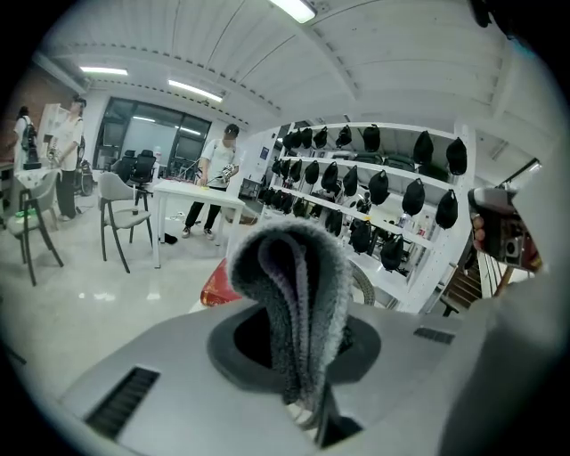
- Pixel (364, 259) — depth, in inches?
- 49.1 in
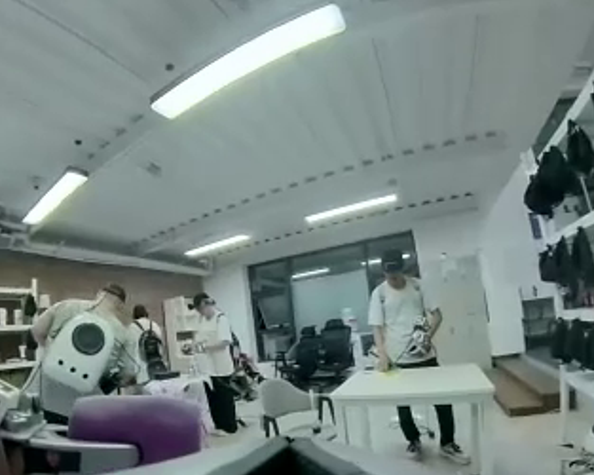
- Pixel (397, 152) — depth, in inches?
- 127.9 in
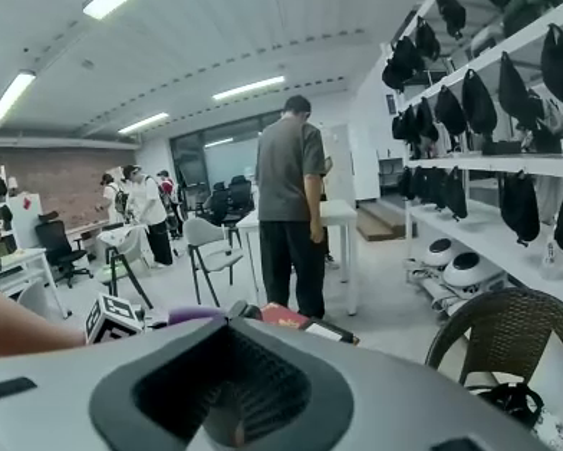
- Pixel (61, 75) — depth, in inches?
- 57.0 in
